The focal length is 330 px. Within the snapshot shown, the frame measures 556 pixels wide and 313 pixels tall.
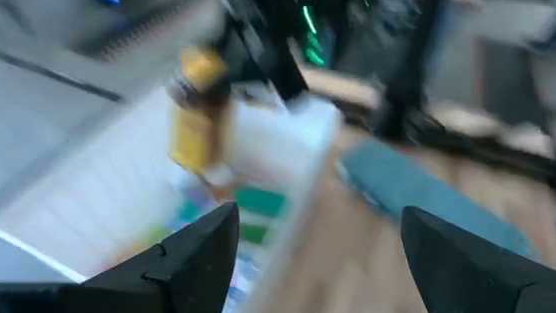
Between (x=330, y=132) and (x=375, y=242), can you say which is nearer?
(x=330, y=132)

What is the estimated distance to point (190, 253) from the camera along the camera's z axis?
0.07m

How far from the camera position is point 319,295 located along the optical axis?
1.693 feet

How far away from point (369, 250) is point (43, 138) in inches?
82.73

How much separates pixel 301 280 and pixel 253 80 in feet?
1.16

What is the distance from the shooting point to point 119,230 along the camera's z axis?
1.791 feet

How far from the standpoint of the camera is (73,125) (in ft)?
6.74

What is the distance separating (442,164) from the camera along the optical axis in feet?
2.34

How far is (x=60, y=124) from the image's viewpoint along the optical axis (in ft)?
6.76

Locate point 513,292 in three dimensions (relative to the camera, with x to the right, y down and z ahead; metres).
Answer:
(0.044, 0.026, 0.058)

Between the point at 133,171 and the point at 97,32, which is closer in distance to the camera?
the point at 133,171

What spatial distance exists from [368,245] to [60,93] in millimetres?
2437

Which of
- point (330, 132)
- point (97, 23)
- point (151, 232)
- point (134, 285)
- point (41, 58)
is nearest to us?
point (134, 285)

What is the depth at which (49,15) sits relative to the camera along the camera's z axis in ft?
10.11

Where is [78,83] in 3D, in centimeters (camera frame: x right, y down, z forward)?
(-140.2, -51.0, 236.3)

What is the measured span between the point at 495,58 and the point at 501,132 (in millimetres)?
2466

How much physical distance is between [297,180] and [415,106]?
1.044 ft

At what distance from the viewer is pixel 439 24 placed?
1.888ft

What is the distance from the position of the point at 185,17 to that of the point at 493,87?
270.7cm

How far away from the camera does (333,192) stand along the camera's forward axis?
0.66 m

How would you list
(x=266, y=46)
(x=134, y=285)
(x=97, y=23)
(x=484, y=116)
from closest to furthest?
(x=134, y=285) < (x=266, y=46) < (x=484, y=116) < (x=97, y=23)

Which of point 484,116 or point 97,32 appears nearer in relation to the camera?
point 484,116

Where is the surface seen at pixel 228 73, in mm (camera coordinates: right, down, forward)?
(-48, -82, 329)
